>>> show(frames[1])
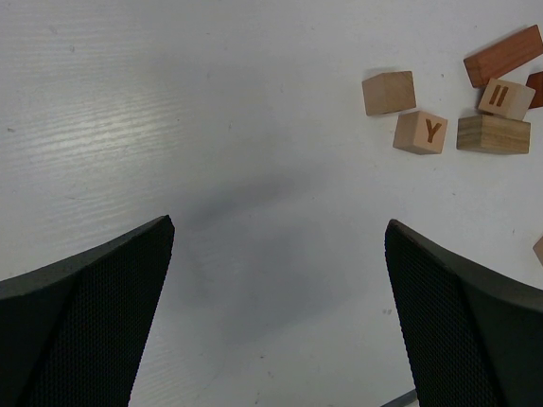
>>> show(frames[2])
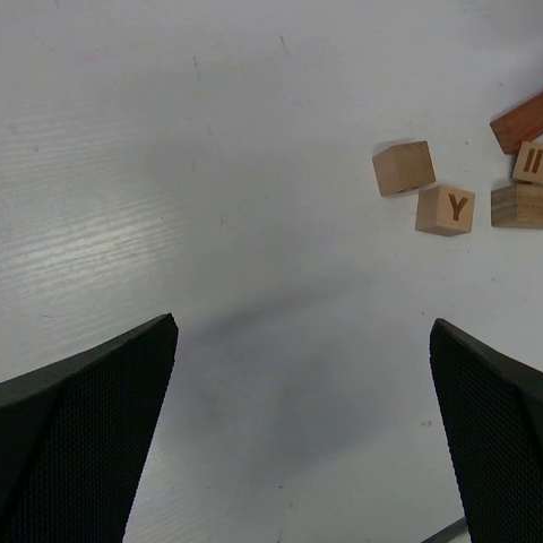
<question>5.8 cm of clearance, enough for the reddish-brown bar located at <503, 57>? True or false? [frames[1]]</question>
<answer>true</answer>
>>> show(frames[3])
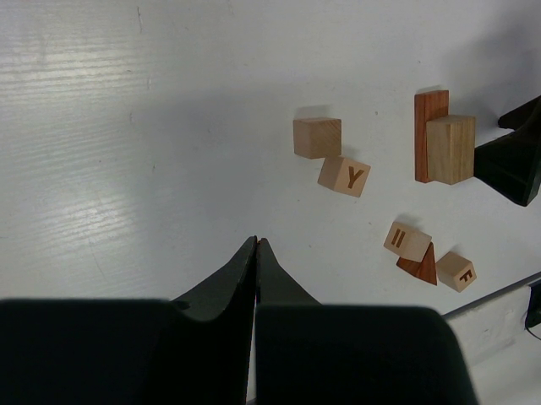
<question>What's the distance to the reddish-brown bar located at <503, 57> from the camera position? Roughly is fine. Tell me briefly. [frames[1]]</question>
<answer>35 cm or so.</answer>
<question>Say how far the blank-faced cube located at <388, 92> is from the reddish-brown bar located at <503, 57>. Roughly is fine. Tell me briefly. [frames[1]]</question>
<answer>About 15 cm.</answer>
